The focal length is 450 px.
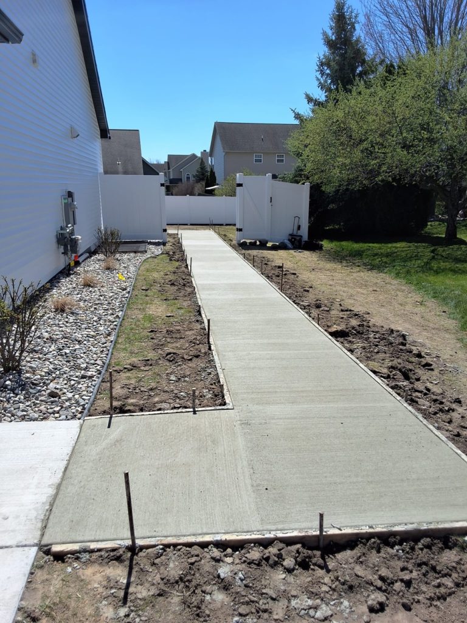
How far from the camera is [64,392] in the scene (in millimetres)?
4492

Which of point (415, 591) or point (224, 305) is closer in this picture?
point (415, 591)

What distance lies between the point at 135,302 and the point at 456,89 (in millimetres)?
12247

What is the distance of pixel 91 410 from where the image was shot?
416 cm

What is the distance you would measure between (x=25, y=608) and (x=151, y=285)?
766cm

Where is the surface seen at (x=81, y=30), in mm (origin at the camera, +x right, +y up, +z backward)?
(-4299, 7969, -12648)

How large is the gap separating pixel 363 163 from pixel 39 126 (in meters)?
10.5

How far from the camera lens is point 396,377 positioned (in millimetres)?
5070

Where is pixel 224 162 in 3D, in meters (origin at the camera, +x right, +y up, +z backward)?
(-0.77, 13.03, -38.97)

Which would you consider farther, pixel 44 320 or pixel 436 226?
pixel 436 226

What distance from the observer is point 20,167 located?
7.66m

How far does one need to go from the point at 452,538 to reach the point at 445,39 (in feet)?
75.9

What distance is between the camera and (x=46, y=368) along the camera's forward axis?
16.4 feet

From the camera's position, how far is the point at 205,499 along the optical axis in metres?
2.97

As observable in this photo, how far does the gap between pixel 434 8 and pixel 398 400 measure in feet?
89.0

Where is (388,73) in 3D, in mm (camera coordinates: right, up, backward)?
(6401, 9808, -18391)

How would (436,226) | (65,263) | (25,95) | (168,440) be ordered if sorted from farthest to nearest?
(436,226)
(65,263)
(25,95)
(168,440)

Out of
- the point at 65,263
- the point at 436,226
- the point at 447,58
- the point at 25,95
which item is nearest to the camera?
the point at 25,95

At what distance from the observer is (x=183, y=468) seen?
330 cm

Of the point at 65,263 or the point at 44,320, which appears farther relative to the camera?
the point at 65,263

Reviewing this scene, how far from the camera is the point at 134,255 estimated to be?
13734mm

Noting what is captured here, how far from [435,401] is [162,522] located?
10.2 feet

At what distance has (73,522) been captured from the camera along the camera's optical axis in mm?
2762
